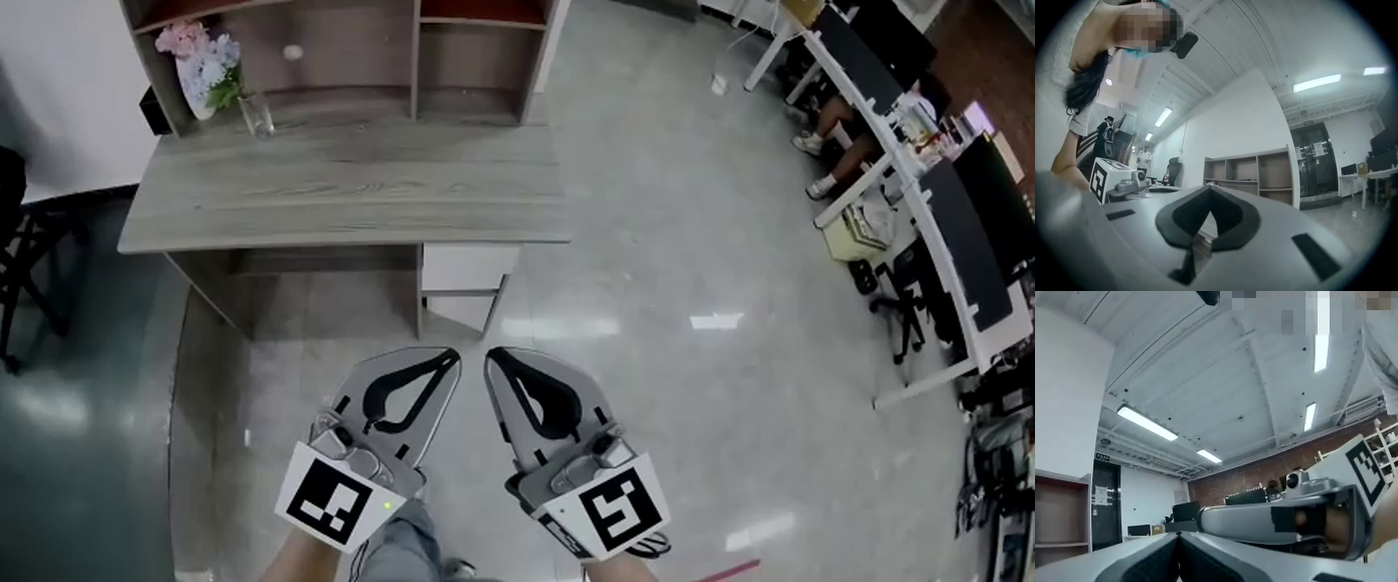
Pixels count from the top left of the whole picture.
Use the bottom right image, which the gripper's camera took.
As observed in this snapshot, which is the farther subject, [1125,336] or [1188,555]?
[1125,336]

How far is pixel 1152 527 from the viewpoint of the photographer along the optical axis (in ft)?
8.301

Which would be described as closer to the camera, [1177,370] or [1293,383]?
[1177,370]

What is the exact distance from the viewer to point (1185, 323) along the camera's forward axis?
5.078ft

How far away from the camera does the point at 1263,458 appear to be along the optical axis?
200.40 inches

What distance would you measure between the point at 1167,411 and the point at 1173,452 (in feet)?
5.513

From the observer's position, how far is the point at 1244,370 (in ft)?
7.860

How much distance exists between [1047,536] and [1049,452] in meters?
0.429

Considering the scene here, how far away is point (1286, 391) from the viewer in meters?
3.059

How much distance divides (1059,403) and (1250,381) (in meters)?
2.611

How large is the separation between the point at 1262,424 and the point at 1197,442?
1729 mm

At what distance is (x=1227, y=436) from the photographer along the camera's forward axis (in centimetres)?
402.6

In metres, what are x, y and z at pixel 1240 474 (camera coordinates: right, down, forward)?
(0.834, 1.255, 5.042)

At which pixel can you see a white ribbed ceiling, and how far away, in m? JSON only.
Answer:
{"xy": [1190, 330], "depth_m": 1.641}

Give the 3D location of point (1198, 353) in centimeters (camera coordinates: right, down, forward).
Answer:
(-19.6, -110.4, 192.4)

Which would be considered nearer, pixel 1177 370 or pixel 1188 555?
pixel 1188 555

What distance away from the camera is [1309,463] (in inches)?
181.52

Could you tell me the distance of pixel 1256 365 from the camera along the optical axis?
2116 millimetres
